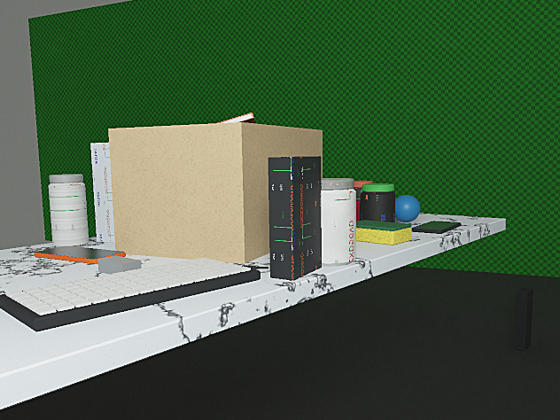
The jar seen at (x=68, y=210) is how far from the camera?
A: 64.0 cm
B: 97.8 cm
B
From the camera, how far is the ball seen at (x=407, y=208)?
A: 31.5 cm
B: 62.7 cm
C: 124.9 cm
C
What's the depth of the phone seen at (x=77, y=254) in this frame?
A: 21.8 cm
B: 43.8 cm
C: 88.0 cm
C
